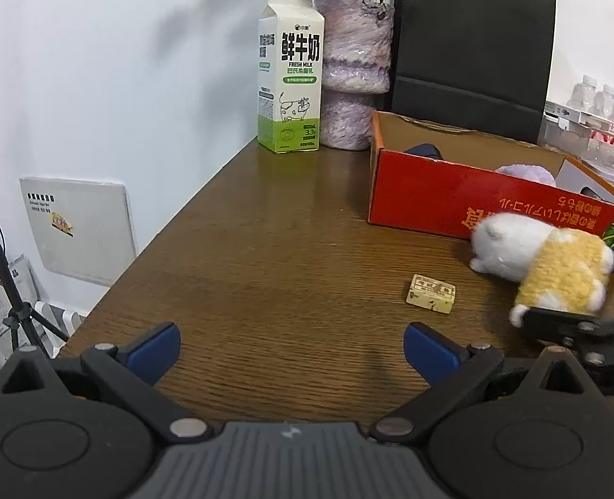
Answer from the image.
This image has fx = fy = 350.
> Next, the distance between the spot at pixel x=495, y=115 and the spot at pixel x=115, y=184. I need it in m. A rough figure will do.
0.80 m
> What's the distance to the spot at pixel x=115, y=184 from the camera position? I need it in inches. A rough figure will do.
29 in
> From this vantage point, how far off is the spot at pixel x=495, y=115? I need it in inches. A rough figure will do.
18 in
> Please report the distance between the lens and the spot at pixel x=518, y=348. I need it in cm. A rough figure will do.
19 cm
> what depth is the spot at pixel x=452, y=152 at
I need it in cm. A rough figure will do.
48 cm
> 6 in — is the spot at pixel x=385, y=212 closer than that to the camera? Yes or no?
No
